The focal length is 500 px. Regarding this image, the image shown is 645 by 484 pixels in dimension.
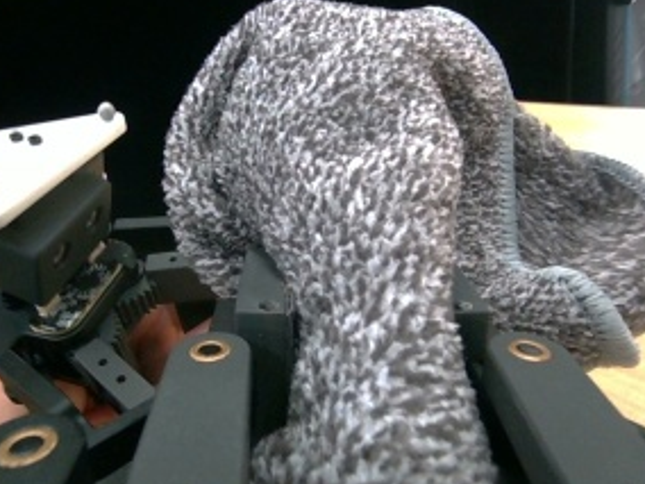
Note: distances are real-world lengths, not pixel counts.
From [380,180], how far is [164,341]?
156mm

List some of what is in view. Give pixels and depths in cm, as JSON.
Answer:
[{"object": "cloth", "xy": [389, 232], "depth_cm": 7.3}]

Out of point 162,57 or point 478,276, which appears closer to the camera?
point 478,276

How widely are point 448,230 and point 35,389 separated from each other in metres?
0.14

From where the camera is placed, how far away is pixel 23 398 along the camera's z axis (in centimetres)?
15.0

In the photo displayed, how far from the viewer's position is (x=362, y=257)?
73 mm

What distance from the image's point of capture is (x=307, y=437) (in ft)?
0.22

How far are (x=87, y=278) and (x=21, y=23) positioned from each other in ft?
2.13

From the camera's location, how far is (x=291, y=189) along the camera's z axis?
3.18 inches

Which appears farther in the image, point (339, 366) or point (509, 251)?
point (509, 251)

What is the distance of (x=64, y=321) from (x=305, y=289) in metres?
0.12

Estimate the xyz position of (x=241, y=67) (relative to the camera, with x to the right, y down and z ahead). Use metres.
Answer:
(-0.015, -0.033, 0.092)

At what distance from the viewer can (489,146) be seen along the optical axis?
106 millimetres

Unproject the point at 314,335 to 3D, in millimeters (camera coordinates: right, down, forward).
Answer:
(-1, 14, 73)

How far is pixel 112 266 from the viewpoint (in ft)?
0.59

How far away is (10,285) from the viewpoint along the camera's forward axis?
14.8 centimetres

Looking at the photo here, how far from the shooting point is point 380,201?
7.5 cm

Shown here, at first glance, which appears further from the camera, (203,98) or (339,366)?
(203,98)
